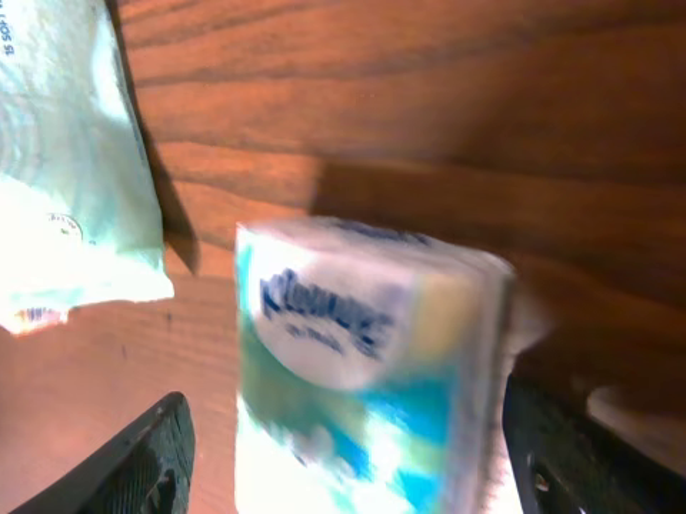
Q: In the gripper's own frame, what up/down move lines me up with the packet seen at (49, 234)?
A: up 0.021 metres
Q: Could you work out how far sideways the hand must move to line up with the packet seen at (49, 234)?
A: left 0.083 metres
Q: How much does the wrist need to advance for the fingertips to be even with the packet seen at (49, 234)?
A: 0.051 metres
